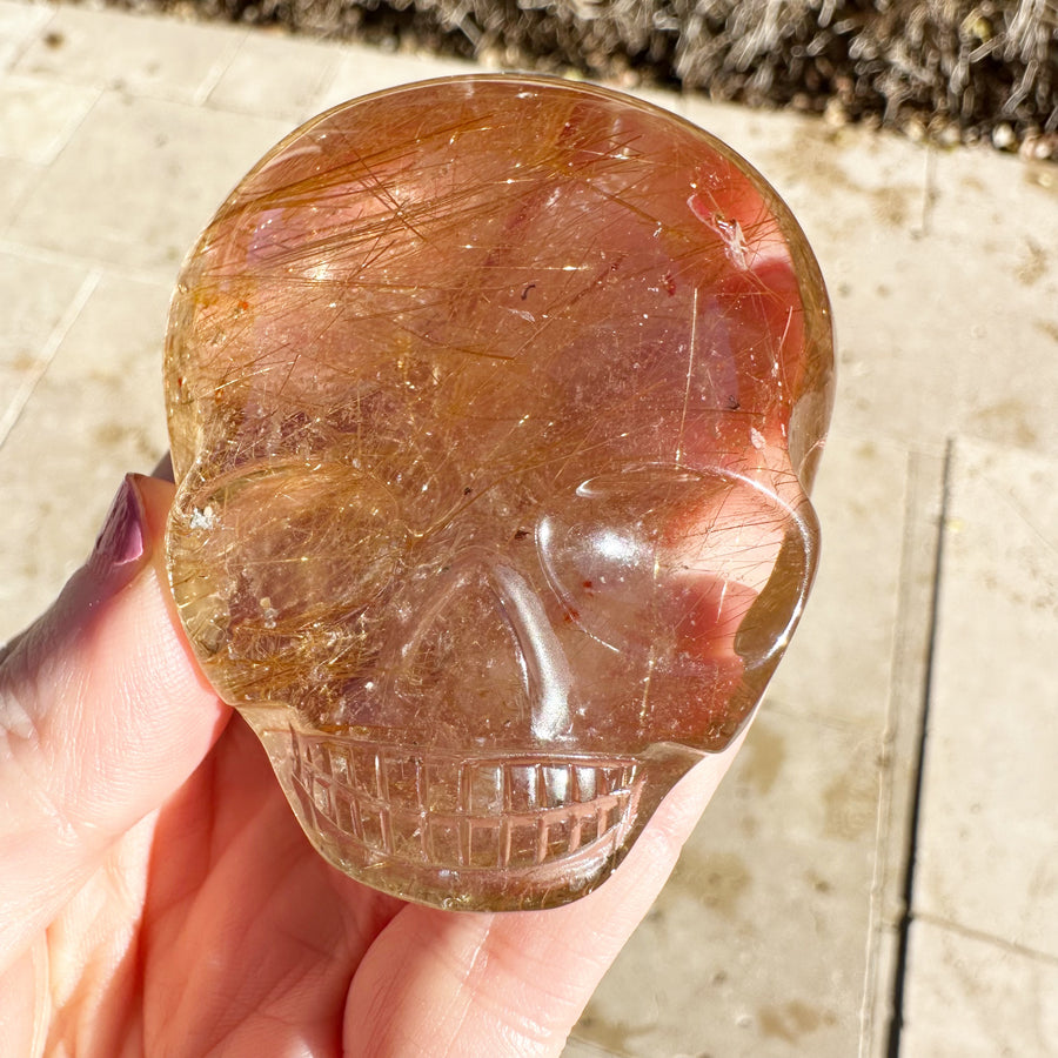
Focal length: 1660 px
**Set the gripper width for the carved quartz skull seen at [495, 475]: how wide is it (cm)? Return JSON.**
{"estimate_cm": 5.8}

**How far away does the carved quartz skull seen at [495, 475] sit from the point where this was shot (cm)? Return JSON.**
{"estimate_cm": 14.8}

